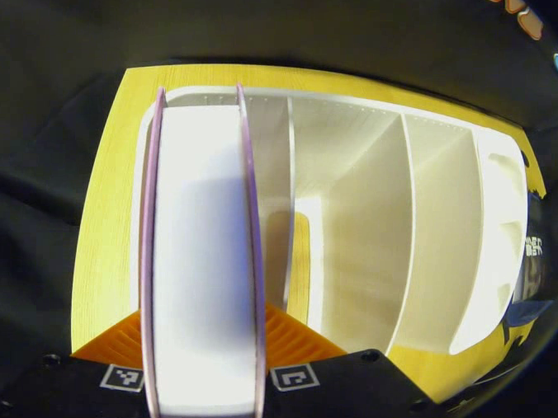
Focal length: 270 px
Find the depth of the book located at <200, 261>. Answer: approximately 8.0 cm
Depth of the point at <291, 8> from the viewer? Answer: approximately 21.4 cm
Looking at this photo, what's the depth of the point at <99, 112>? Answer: approximately 31.6 cm
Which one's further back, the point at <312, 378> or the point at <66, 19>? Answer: the point at <66, 19>
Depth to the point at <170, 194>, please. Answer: approximately 8.3 cm
